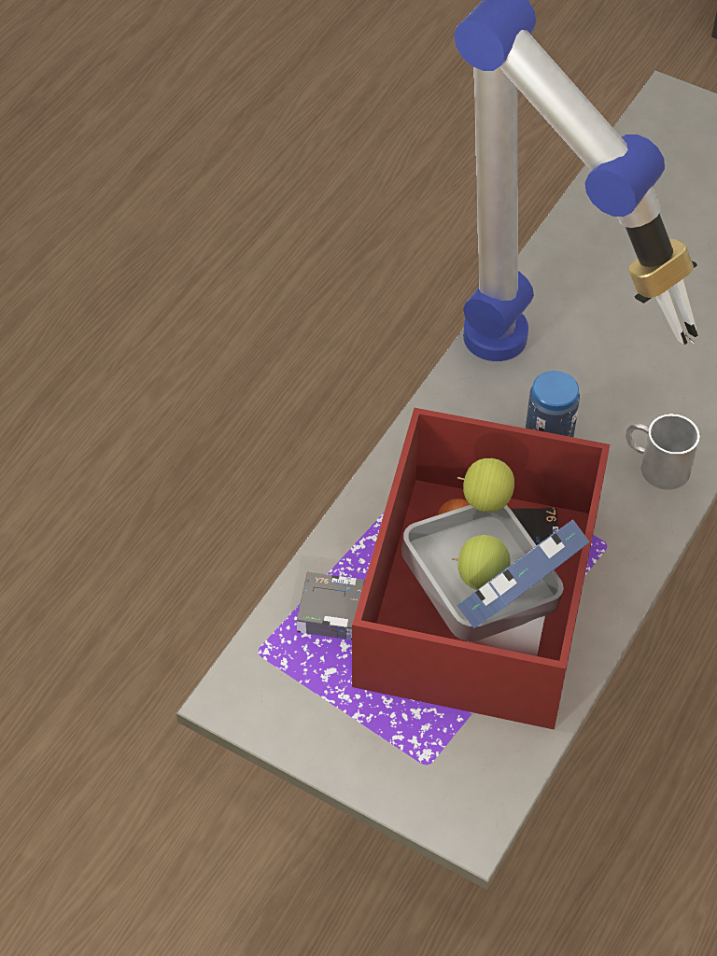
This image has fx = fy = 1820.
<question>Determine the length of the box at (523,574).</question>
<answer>It's about 0.7 ft long.</answer>
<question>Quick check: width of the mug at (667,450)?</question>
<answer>Maybe 0.3 ft.</answer>
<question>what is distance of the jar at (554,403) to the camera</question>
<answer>I'd say 9.3 ft.</answer>
